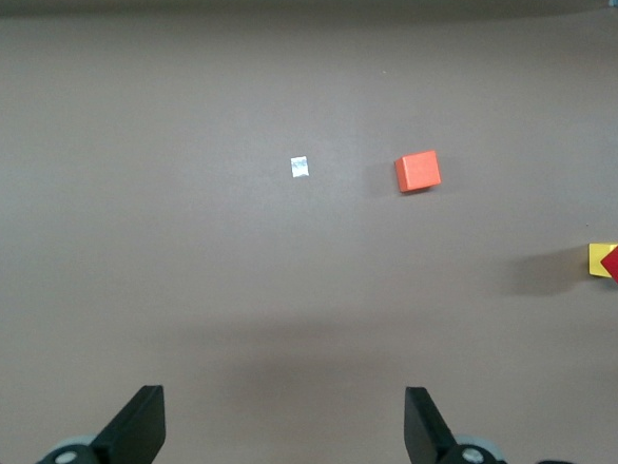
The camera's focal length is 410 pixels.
- how far away is the yellow block at (598, 256) from the camera in this shot
Measure in mm.
- about 626 millimeters
- For this image, determine the depth of the small paper scrap at (300, 168). Measure in mm.
- about 632 millimeters
- From this vantage point, how far off is pixel (458, 12)? Measure in mm.
- about 630 millimeters
- How far does the camera sit from pixel (277, 78)? Measure in mm.
- about 628 millimeters
- closer one? pixel (272, 242) / pixel (478, 449)
- pixel (478, 449)
- How far back from the lens is pixel (303, 238)? Measure in mm.
- about 634 millimeters
